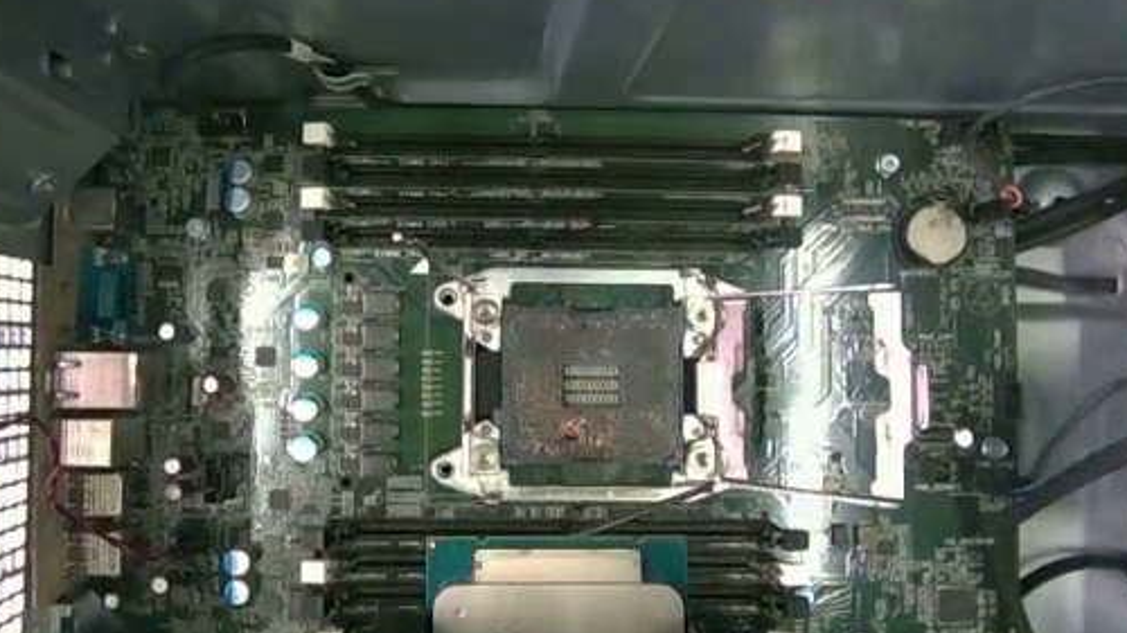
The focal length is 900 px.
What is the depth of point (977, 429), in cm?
29.5
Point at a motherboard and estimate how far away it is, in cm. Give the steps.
Pixel: (375, 332)
Edges: (59, 422), (1013, 422)
Size in the image = 1013 − 59 = 954 px
True size ≈ 30.1 cm
Depth = focal length × true size ÷ size in the image = 900 × 30.1 ÷ 954 = 28.4 cm
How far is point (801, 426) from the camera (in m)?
0.29
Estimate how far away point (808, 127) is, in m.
0.30
